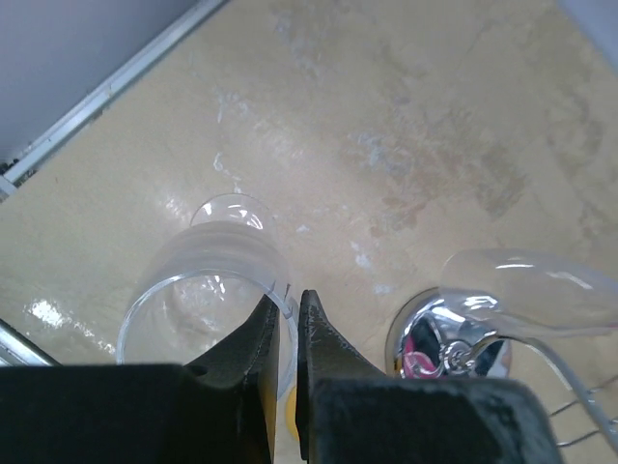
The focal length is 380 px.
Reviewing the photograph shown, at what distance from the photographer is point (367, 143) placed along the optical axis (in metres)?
0.415

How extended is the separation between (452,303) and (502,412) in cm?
40.0

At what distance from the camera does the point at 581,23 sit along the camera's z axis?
0.509 meters

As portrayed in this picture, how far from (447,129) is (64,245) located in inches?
16.54

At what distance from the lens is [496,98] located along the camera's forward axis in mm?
462

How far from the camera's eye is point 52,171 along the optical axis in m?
0.339

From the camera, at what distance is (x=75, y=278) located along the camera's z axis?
33.7cm

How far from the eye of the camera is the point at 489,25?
0.469m

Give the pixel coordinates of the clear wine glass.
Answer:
[208,280]

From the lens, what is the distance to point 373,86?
0.423 metres

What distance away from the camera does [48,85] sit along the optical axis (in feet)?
1.067

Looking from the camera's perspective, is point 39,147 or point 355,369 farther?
point 39,147

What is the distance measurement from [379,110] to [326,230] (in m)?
0.150

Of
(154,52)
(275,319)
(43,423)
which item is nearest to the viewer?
(43,423)

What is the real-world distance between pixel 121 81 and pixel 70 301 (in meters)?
0.214

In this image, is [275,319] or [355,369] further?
[275,319]

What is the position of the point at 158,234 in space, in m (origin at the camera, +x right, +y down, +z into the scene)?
(-0.148, -0.001, 0.356)

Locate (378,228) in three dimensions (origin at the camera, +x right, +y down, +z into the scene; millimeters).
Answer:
(70, -7, 410)
